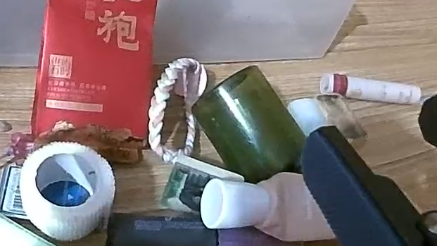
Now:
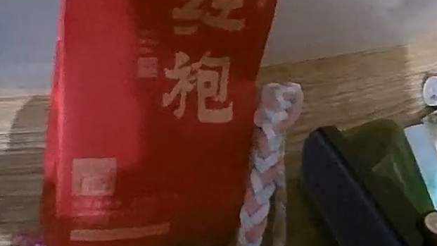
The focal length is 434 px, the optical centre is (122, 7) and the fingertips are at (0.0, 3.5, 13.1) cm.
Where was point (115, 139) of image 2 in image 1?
[72, 47]
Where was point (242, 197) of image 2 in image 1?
[149, 101]
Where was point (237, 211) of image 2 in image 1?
[147, 111]
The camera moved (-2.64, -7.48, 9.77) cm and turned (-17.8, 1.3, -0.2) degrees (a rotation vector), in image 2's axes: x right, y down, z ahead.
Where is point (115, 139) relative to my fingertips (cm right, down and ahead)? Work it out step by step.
Same point in image 1: (72, 47)
Lens distortion: small
With the camera's turn undone = (72, 47) rotated by (17.8, -1.3, 0.2) degrees = (61, -90)
Parallax in y = -90 - 139 = -229 px
Pixels from centre = -90 - 7 = -97 px
Depth = (focal length · move down - pixels from centre · move ahead) / parallax = (434 · (-7.48) - (-97) · 9.77) / (-229) = (-3246.32 - (-947.69)) / (-229) = -2298.63 / (-229) = 10.0 cm
Right of the camera = (x - centre x) · depth / focal length = (115 - 122) · 10.0 / 434 = -0.2 cm
Down from the camera = (y - centre y) · depth / focal length = (139 - 7) · 10.0 / 434 = 3.0 cm
From the fingertips = (right, down, depth) - fingertips = (-0.2, 3.0, 10.0) - (0.0, 3.5, 13.1) = (-0.2, -0.5, -3.1) cm
Between the fingers? maybe
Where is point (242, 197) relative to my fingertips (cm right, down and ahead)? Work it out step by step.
Same point in image 1: (149, 101)
Lens distortion: significant, but it mostly cancels in the depth
With the camera's turn undone = (149, 101) rotated by (17.8, -1.3, 0.2) degrees = (139, -35)
Parallax in y = -35 - 197 = -232 px
Pixels from centre = -35 - 7 = -42 px
Depth = (focal length · move down - pixels from centre · move ahead) / parallax = (434 · (-7.48) - (-42) · 9.77) / (-232) = (-3246.32 - (-410.34)) / (-232) = -2835.98 / (-232) = 12.2 cm
Right of the camera ≈ 3.7 cm
Down from the camera ≈ 5.9 cm
From the fingertips = (right, down, depth) - fingertips = (3.7, 5.9, 12.2) - (0.0, 3.5, 13.1) = (3.7, 2.4, -0.9) cm
Between the fingers? no
